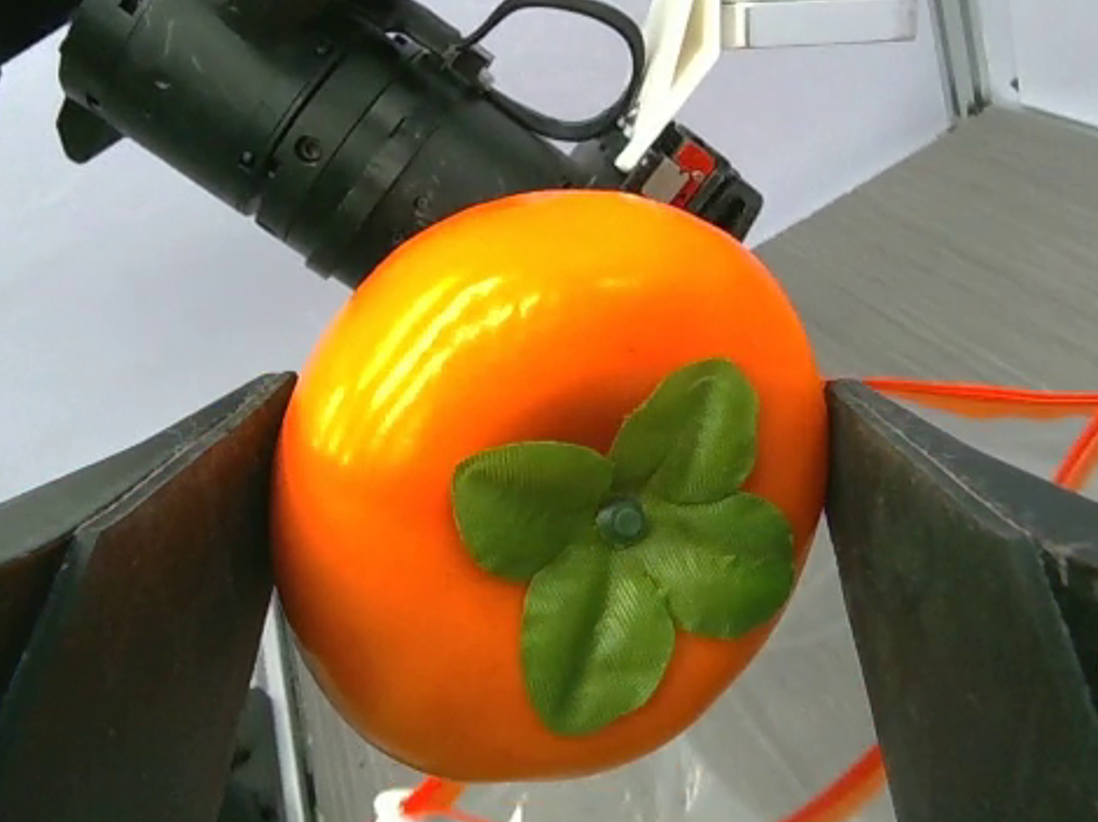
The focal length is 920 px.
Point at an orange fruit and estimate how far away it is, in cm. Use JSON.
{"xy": [531, 323], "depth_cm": 11.1}
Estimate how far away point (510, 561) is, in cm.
11.2
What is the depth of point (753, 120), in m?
0.805
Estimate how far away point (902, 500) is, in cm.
11.0
